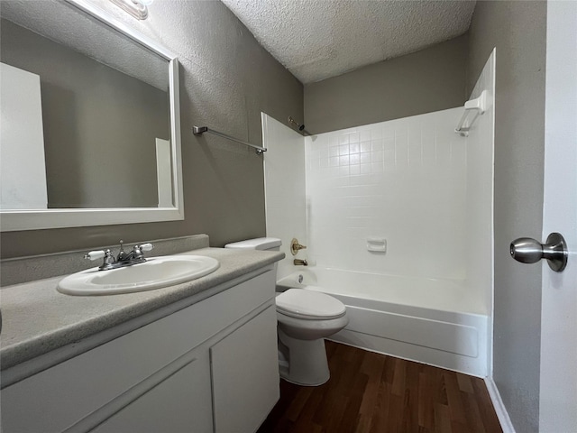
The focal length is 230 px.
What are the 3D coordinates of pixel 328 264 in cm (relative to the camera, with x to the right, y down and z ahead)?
(44, 53, 253)

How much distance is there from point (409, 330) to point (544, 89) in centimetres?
145

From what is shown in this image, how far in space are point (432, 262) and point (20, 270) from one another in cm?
256

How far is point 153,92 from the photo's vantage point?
1177 mm

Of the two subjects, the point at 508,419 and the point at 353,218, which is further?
the point at 353,218

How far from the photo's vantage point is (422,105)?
207cm

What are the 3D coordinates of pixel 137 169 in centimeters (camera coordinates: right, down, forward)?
(-73, -23, 110)

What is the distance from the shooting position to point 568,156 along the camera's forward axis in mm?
391

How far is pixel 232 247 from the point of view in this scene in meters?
1.47

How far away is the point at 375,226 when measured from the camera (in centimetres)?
230

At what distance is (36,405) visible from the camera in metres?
0.41

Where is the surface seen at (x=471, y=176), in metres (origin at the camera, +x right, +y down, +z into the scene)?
(1.41, -0.31, 1.78)

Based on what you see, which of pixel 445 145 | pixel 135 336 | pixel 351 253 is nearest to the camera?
pixel 135 336

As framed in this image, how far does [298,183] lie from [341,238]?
749 millimetres

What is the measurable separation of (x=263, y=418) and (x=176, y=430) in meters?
0.51

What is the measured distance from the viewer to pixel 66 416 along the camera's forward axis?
44 cm

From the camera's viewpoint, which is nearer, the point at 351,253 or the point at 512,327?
the point at 512,327

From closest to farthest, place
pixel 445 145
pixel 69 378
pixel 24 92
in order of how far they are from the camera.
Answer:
pixel 69 378 → pixel 24 92 → pixel 445 145

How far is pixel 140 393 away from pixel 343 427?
1.02 metres

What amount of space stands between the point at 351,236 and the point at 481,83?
1.54 meters

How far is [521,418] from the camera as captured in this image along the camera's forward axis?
36.9 inches

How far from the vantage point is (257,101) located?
1885 millimetres
